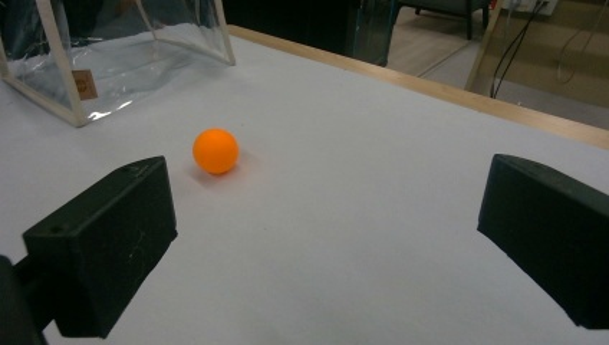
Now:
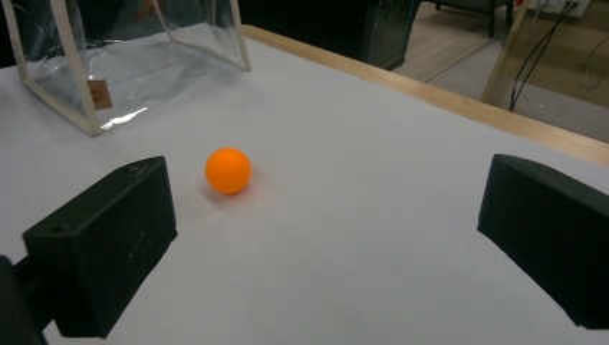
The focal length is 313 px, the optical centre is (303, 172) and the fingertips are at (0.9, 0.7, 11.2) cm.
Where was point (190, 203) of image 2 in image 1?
[179, 184]
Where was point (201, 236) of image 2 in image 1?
[191, 216]
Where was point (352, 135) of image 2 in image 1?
[338, 119]
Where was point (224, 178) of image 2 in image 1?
[212, 159]
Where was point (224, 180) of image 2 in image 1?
[212, 160]
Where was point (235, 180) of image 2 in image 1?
[223, 160]
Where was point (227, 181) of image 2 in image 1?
[215, 161]
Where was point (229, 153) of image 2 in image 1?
[216, 133]
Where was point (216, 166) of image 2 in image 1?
[203, 146]
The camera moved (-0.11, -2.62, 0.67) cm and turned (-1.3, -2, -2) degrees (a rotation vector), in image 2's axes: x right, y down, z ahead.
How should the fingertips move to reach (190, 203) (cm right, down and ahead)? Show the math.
Same point in image 1: (179, 184)
Lens distortion: small
Corrected for the turn = (179, 184) rotated by (1.3, 2, 2) degrees = (191, 173)
Shift in y = 173 - 203 = -30 px
Pixels from centre = 173 - 172 = 1 px
Depth = (focal length * move down - pixels from centre * move ahead) / shift = (313 * (-2.62) - 1 * 0.67) / (-30) = (-820.06 - 0.67) / (-30) = -820.73 / (-30) = 27.4 cm
Right of the camera = (x - centre x) * depth / focal length = (190 - 303) * 27.4 / 313 = -9.9 cm
Down from the camera = (y - centre y) * depth / focal length = (203 - 172) * 27.4 / 313 = 2.7 cm
Offset = (right, down, depth) - fingertips = (-9.9, 2.7, 27.4) - (0.9, 0.7, 11.2) = (-10.8, 2.0, 16.2) cm
Would the fingertips close on that exact spot? no
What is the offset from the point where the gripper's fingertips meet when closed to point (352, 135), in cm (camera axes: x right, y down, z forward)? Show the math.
Same point in image 1: (338, 119)
Lens distortion: small
Corrected for the turn = (338, 119) rotated by (1.3, 2, 2) degrees = (351, 113)
Shift in y = 113 - 135 = -22 px
Pixels from centre = 113 - 172 = -59 px
Depth = (focal length * move down - pixels from centre * move ahead) / shift = (313 * (-2.62) - (-59) * 0.67) / (-22) = (-820.06 - (-39.53)) / (-22) = -780.53 / (-22) = 35.5 cm
Right of the camera = (x - centre x) * depth / focal length = (352 - 303) * 35.5 / 313 = 5.6 cm
Down from the camera = (y - centre y) * depth / focal length = (135 - 172) * 35.5 / 313 = -4.2 cm
Offset = (right, down, depth) - fingertips = (5.6, -4.2, 35.5) - (0.9, 0.7, 11.2) = (4.7, -4.9, 24.3) cm
Would the fingertips close on that exact spot? no
